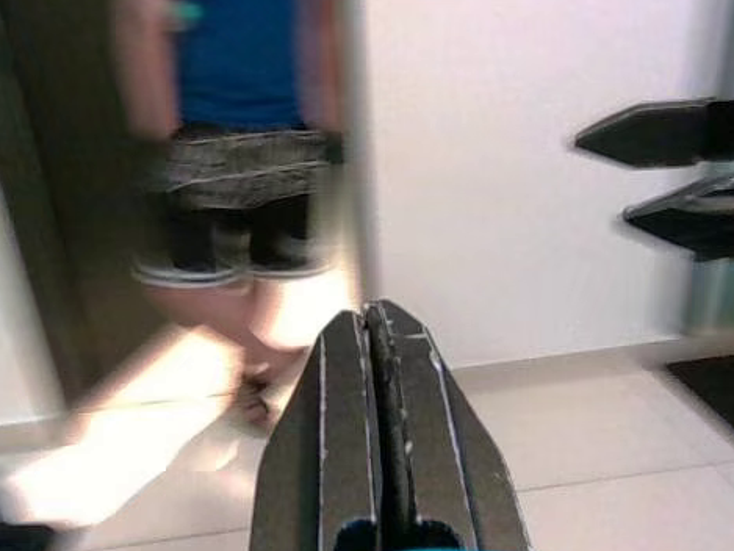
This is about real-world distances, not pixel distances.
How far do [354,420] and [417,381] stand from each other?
1.1 centimetres

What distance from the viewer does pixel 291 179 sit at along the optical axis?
1.110 meters

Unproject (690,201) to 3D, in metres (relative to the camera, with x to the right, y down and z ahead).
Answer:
(0.117, -0.027, 0.239)

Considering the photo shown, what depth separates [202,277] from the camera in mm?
1147

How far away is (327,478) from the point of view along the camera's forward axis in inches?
2.73

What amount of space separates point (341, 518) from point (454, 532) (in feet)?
0.046

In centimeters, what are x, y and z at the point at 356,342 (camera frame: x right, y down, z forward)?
(-0.2, 0.9, 9.1)

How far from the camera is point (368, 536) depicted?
0.069 m

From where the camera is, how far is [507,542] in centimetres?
7.3

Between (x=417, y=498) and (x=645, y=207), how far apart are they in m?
0.211

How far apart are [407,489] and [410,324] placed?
0.030m

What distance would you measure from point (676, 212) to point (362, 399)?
19.9 centimetres

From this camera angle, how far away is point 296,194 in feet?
3.696

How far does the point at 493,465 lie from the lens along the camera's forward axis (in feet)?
0.261

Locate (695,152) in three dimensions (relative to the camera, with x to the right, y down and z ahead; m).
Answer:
(0.145, -0.055, 0.290)

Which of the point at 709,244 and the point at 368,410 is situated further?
the point at 709,244

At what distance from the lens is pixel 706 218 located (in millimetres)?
233

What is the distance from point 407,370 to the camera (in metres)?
0.085
